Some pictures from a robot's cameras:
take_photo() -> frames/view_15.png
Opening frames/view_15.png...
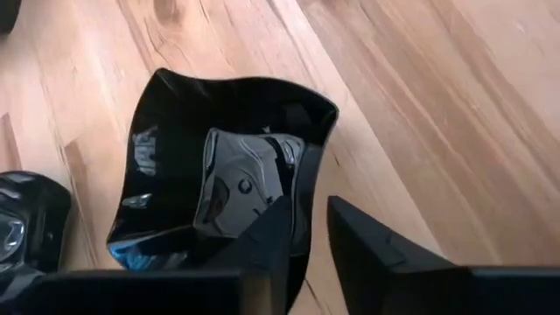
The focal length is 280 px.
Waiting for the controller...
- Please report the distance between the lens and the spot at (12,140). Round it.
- Approx. 21 cm
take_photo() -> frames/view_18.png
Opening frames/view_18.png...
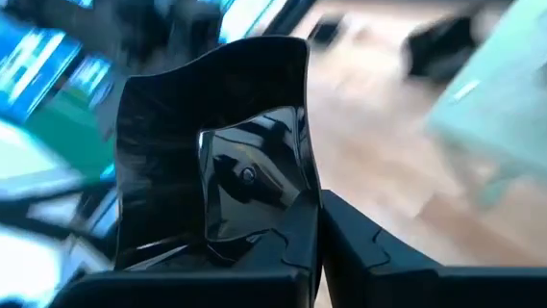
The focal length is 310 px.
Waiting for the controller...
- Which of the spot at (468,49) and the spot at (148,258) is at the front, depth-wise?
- The spot at (148,258)
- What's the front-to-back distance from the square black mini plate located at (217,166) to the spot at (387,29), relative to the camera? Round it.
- Approx. 35 cm
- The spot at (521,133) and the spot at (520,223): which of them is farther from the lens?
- The spot at (520,223)
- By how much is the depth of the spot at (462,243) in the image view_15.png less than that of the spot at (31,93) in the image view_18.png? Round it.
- 291 cm
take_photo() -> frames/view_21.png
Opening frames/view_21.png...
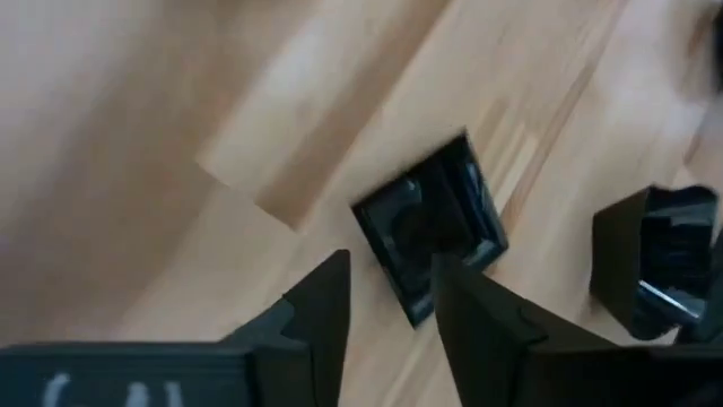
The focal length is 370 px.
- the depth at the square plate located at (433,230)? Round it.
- Approx. 16 cm
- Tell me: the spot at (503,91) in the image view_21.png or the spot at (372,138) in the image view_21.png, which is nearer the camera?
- The spot at (372,138) in the image view_21.png
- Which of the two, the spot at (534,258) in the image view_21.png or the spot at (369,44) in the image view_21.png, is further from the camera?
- The spot at (534,258) in the image view_21.png
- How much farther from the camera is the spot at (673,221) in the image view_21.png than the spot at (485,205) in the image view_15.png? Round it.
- 10 cm
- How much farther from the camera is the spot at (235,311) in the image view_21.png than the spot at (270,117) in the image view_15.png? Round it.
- 3 cm
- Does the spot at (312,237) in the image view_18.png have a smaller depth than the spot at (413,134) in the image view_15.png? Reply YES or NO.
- YES
